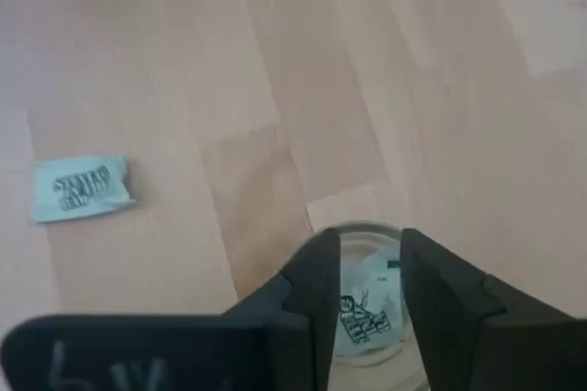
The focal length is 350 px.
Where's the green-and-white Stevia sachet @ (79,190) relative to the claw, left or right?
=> left
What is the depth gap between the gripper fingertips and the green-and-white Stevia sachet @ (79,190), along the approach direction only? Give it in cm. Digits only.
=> 8.5
